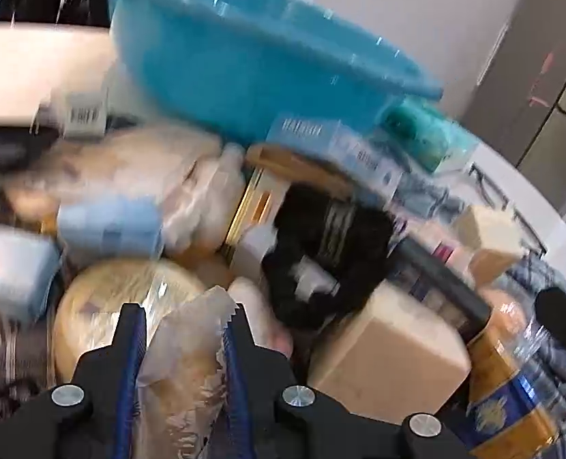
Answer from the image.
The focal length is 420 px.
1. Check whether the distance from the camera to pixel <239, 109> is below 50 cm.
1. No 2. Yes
2.
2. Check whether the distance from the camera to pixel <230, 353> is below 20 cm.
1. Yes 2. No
1.
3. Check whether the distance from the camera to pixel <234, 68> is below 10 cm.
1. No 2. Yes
1.
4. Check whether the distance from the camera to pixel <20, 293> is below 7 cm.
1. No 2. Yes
1.
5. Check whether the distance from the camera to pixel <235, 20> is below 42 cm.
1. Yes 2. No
1.
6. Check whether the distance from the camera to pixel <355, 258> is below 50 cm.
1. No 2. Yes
2.
